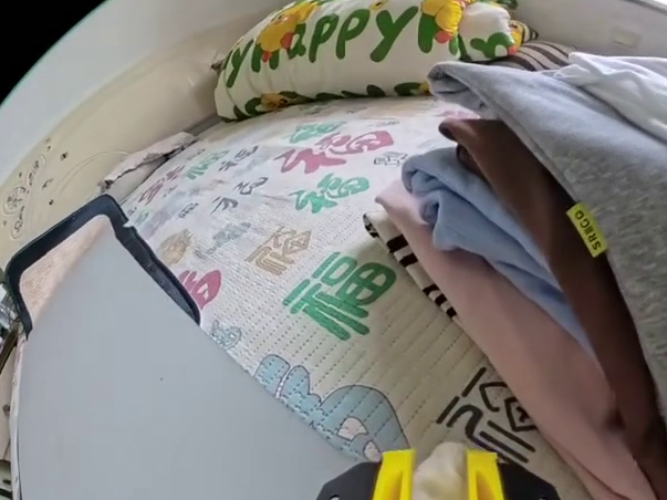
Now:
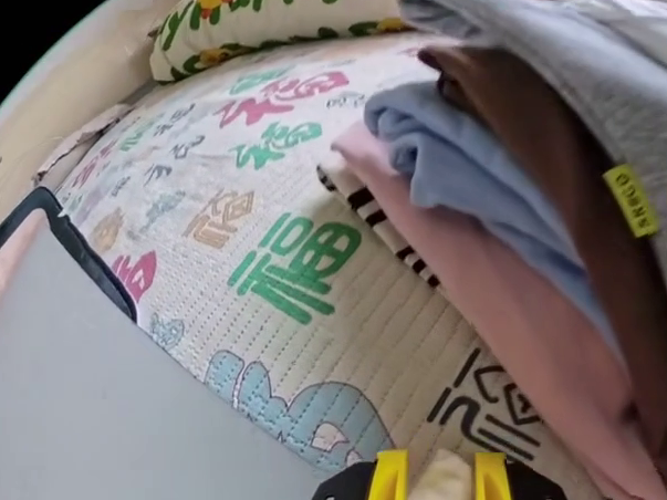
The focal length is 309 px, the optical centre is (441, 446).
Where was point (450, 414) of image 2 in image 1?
[457, 418]
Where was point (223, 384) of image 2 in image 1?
[270, 381]
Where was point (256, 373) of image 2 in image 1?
[298, 374]
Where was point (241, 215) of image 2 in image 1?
[298, 250]
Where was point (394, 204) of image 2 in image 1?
[422, 248]
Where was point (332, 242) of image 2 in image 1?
[372, 278]
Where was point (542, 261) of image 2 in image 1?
[536, 292]
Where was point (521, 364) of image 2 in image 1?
[517, 377]
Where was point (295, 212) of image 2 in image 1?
[344, 252]
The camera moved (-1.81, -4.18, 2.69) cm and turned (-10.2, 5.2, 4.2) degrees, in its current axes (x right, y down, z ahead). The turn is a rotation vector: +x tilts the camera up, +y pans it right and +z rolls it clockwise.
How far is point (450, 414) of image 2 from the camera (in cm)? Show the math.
Same point in image 1: (457, 418)
Lens distortion: small
Without the rotation = (457, 418) rotated by (10.2, -5.2, -4.2) degrees = (425, 361)
Disparity in y = 361 − 414 = -53 px
Pixels from centre = 361 − 446 = -85 px
Depth = (focal length × move down − pixels from centre × move ahead) ÷ disparity = (309 × (-4.18) − (-85) × 2.69) ÷ (-53) = (-1291.62 − (-228.65)) ÷ (-53) = -1062.97 ÷ (-53) = 20.1 cm
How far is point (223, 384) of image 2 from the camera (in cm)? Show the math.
Same point in image 1: (270, 381)
Lens distortion: too large to triangulate
Estimated depth ≈ 18.7 cm
